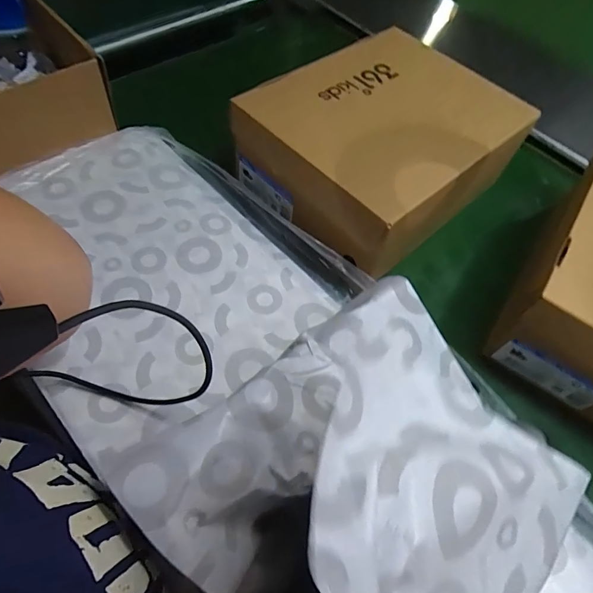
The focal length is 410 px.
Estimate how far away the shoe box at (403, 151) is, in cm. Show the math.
Endpoints: (261, 85), (453, 218)
Actual size ≈ 29.7 cm
Size in pixels = √((453 − 261)² + (218 − 85)²) = 234 px
Distance = focal length × actual size ÷ size in pixels = 410 × 29.7 ÷ 234 = 52.0 cm
